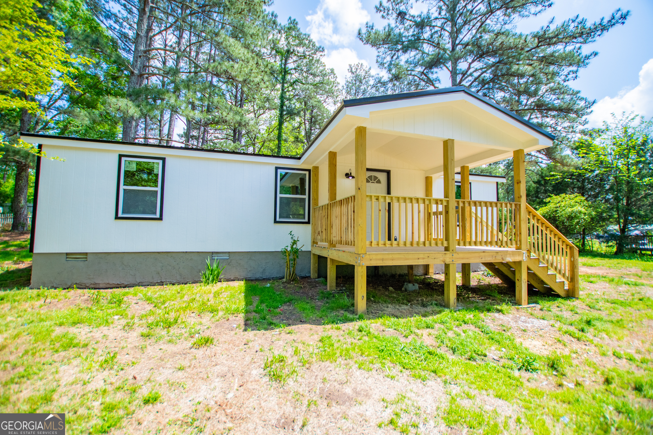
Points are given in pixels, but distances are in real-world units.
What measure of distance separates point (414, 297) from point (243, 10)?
12.0 metres

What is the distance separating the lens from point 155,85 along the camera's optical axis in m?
10.8

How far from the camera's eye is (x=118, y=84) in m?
14.6

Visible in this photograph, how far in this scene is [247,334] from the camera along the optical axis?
3.67m

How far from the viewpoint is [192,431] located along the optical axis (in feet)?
6.48

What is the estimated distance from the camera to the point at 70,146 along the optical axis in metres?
5.90

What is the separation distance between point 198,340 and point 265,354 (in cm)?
88

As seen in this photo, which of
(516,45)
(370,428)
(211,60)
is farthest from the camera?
(211,60)

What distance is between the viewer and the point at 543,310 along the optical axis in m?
4.96

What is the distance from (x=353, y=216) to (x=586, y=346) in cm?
342

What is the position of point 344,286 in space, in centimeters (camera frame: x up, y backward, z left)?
(-159, -660, -42)

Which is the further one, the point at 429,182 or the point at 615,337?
the point at 429,182

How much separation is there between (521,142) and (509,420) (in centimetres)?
546

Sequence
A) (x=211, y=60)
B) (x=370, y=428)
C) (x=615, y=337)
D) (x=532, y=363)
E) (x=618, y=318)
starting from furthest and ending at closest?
(x=211, y=60)
(x=618, y=318)
(x=615, y=337)
(x=532, y=363)
(x=370, y=428)

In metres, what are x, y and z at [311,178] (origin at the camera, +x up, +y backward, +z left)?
(1.03, -7.57, 0.41)

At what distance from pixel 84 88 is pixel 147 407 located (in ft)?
55.5

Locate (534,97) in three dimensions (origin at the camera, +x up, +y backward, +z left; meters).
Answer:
(5.60, -13.42, -9.72)

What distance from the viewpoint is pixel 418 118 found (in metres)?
5.14

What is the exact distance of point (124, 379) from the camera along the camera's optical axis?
2568 millimetres

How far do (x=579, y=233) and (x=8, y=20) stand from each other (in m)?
21.5

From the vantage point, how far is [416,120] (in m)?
5.13

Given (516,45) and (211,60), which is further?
(211,60)

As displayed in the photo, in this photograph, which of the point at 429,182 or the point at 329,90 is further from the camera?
the point at 329,90
